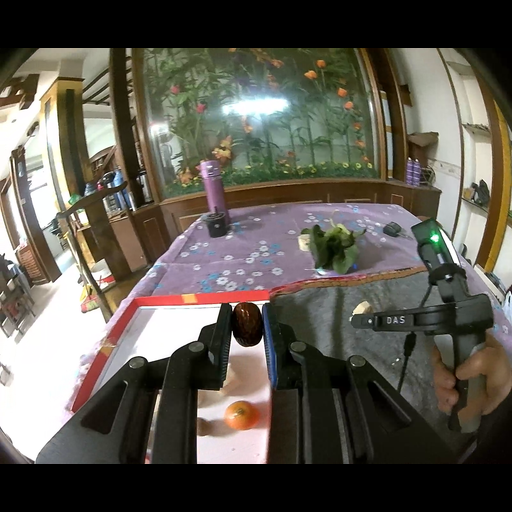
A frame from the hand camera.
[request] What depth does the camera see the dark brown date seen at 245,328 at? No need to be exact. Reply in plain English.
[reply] The distance between the lens and the dark brown date seen at 245,328 is 10 centimetres.
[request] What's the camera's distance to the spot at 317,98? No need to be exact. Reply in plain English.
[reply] The spot at 317,98 appears at a camera distance of 101 centimetres.
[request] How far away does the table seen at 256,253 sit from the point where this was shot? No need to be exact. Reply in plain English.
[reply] The table seen at 256,253 is at a depth of 47 centimetres.
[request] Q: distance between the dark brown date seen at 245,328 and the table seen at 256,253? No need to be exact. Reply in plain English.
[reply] Taking depth into account, the dark brown date seen at 245,328 and the table seen at 256,253 are 38 centimetres apart.
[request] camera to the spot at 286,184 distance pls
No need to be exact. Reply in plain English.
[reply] The estimated depth of the spot at 286,184 from the camera is 128 centimetres.
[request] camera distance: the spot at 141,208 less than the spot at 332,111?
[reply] No
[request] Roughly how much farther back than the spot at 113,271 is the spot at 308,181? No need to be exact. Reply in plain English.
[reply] The camera's distance to the spot at 308,181 is greater than its distance to the spot at 113,271 by 35 centimetres.
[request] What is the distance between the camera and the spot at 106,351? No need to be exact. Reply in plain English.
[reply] The z-distance from the camera to the spot at 106,351 is 23 centimetres.
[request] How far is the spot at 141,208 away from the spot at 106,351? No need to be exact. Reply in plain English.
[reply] Taking depth into account, the spot at 141,208 and the spot at 106,351 are 142 centimetres apart.
